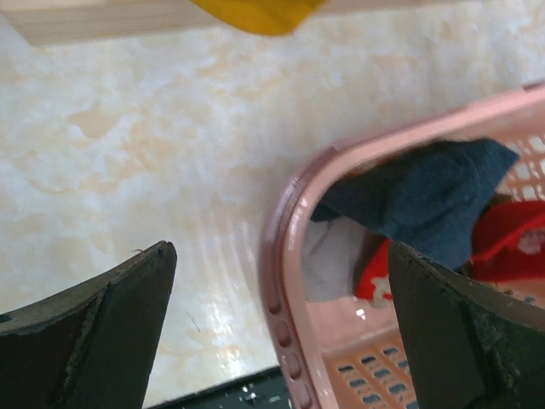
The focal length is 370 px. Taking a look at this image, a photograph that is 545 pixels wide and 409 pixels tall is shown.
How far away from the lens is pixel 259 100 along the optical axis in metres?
0.331

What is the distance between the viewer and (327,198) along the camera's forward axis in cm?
23.4

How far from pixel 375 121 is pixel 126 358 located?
12.28 inches

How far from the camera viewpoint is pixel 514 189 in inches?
13.32

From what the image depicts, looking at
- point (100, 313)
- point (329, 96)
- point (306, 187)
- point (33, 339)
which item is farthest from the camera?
point (329, 96)

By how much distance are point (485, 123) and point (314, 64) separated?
189 millimetres

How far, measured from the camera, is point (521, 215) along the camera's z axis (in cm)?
23.9

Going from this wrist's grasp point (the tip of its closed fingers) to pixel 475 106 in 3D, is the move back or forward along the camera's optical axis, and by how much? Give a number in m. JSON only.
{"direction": "forward", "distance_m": 0.035}

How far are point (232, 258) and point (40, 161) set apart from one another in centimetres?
17.2

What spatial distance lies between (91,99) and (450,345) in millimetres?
309

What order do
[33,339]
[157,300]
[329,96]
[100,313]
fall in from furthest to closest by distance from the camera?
1. [329,96]
2. [157,300]
3. [100,313]
4. [33,339]

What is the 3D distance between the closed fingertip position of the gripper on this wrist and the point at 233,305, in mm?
190

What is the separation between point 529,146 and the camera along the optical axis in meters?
0.309

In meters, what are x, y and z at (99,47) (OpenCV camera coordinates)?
(-0.143, -0.129, 0.303)

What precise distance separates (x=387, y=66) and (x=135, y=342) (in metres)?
0.341

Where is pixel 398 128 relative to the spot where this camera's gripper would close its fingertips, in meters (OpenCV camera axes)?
(0.057, -0.056, 0.025)

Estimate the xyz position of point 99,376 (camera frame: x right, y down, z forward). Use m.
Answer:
(-0.042, 0.042, 0.089)

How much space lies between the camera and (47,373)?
0.228 feet

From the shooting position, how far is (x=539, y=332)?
62mm

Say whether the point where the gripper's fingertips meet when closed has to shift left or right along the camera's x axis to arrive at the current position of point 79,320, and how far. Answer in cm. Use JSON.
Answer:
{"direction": "left", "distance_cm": 4.5}

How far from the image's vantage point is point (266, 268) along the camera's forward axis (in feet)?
0.518

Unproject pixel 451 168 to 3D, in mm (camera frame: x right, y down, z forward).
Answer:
(94, -19, 190)

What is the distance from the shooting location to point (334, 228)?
0.313 meters

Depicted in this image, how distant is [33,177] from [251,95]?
0.190 m

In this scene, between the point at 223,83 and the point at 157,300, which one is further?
the point at 223,83

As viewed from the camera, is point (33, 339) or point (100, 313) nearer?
point (33, 339)

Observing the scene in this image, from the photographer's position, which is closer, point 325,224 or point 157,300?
point 157,300
